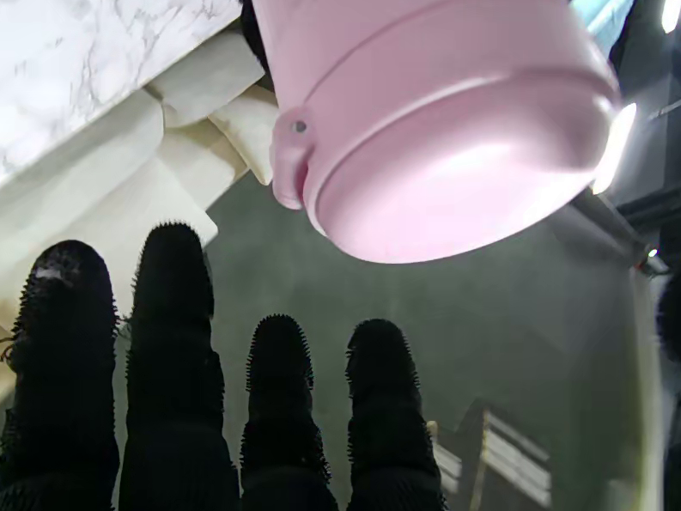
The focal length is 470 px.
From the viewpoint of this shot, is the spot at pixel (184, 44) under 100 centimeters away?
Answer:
yes
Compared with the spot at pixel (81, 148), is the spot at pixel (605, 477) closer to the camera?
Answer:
no
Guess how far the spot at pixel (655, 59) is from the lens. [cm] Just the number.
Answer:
369.3
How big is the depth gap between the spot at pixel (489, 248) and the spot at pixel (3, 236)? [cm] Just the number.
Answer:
49.4
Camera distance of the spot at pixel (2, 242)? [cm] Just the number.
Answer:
50.6
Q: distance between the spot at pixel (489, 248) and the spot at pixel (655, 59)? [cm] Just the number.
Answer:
361.1
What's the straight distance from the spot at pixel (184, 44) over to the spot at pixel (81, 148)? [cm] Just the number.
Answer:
20.7
